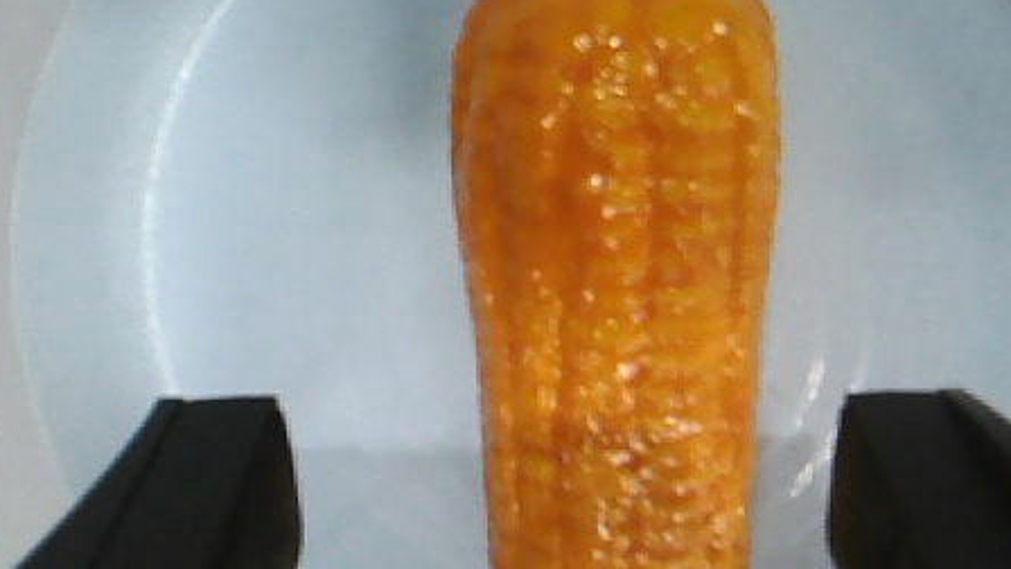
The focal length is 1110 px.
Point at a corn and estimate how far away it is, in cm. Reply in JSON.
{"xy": [617, 107], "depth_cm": 12.5}
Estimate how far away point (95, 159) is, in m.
0.183
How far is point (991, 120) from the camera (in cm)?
16.4
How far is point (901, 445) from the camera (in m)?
0.100
